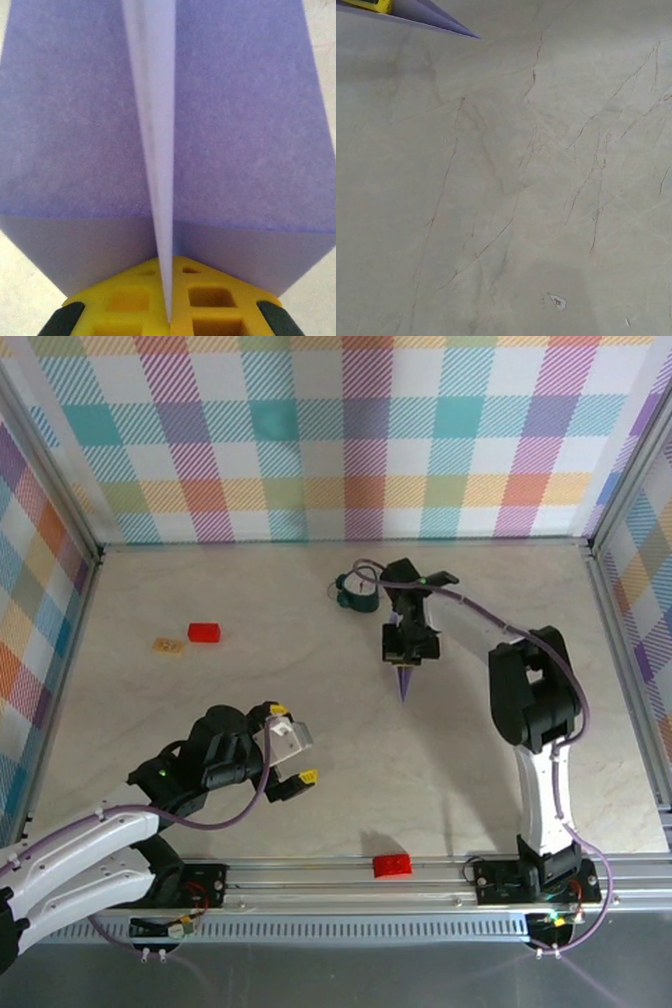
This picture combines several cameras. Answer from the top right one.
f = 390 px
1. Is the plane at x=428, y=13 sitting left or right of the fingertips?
left
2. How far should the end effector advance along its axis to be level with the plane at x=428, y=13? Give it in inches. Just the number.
10.2
